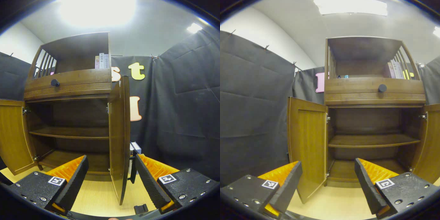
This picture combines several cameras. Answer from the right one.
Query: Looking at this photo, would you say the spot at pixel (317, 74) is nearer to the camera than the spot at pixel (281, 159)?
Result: No
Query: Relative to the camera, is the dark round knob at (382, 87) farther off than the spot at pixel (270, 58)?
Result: No
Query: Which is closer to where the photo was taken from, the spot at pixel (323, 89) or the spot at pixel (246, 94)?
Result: It looks like the spot at pixel (246, 94) is nearer.
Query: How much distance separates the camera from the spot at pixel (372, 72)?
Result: It's roughly 798mm from the lens.
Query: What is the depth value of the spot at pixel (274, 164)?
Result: 883mm.
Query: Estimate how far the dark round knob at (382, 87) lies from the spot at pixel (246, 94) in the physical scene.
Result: Approximately 1070mm.
